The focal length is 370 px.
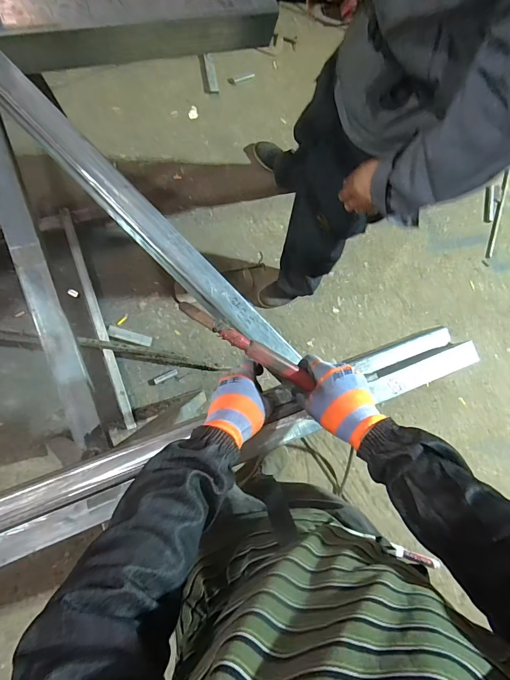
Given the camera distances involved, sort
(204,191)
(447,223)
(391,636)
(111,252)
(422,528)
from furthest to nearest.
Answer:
1. (447,223)
2. (204,191)
3. (111,252)
4. (422,528)
5. (391,636)

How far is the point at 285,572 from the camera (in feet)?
1.107

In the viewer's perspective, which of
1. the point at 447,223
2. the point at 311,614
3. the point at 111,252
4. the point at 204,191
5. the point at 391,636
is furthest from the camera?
the point at 447,223

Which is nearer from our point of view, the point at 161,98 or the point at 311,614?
the point at 311,614

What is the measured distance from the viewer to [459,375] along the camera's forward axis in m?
1.576

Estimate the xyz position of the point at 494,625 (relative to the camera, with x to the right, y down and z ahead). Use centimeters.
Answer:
(22.0, 26.2, 33.6)

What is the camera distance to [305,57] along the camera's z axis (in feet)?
5.135

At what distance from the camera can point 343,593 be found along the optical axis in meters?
0.312

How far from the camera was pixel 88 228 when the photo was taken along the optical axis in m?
1.244

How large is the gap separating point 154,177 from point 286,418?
1.165 m

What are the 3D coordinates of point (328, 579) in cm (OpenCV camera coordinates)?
(6.7, 21.8, 33.2)

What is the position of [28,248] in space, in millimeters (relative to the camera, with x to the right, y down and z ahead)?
(-375, -150, 605)

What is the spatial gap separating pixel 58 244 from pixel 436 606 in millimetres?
1322

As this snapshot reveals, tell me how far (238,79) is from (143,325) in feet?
3.499

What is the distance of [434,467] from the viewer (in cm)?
40.4

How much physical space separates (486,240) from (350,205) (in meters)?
1.268

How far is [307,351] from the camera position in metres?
1.435

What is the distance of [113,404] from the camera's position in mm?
1200

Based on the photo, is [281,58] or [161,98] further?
[281,58]

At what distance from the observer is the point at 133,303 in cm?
129.8

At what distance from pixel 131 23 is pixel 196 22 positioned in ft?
0.373

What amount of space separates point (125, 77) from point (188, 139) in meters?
0.307

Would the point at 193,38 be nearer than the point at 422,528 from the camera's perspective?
No
